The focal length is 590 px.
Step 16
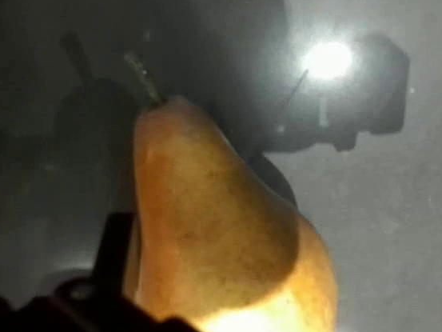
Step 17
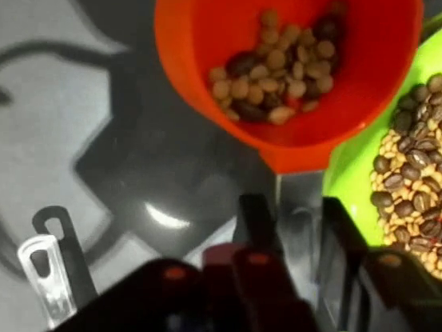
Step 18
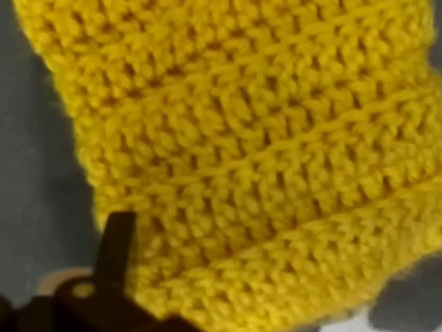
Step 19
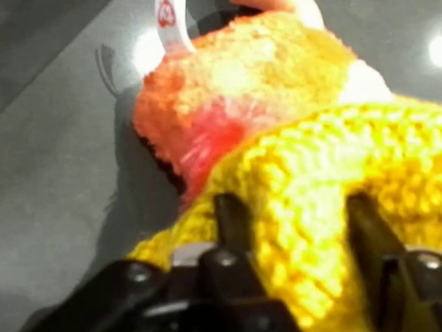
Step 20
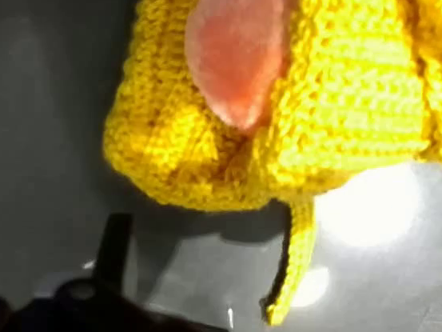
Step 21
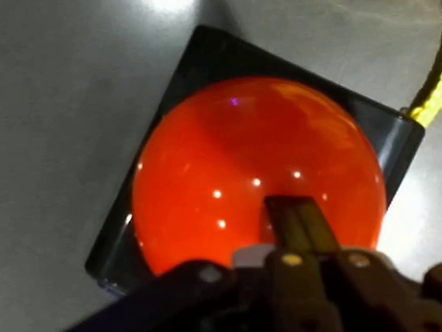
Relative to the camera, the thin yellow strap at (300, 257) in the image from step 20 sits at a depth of 29.4 centimetres.
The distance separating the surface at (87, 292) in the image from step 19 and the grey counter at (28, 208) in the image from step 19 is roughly 12.9 centimetres.
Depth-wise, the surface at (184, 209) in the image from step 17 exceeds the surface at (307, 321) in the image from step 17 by 21.4 centimetres.
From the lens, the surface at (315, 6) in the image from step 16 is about 21.9 centimetres away.
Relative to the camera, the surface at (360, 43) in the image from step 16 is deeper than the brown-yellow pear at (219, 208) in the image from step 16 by 6.2 centimetres.
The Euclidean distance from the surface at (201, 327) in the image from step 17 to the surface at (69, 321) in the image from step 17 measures 2.8 centimetres.
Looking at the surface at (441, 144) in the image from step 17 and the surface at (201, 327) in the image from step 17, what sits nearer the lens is the surface at (201, 327) in the image from step 17.
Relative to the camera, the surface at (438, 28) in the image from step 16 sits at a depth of 24.1 centimetres.
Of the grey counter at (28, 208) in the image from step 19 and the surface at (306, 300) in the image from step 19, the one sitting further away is the grey counter at (28, 208) in the image from step 19.
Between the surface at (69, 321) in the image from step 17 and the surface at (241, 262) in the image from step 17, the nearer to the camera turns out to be the surface at (69, 321) in the image from step 17.
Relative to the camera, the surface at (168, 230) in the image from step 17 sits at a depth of 31.4 centimetres.
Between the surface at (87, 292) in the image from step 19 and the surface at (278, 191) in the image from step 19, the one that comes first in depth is the surface at (87, 292) in the image from step 19.
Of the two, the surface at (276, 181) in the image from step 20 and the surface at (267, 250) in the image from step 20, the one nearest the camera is the surface at (276, 181) in the image from step 20.
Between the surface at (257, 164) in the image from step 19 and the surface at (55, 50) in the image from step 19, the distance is 123.7 centimetres.
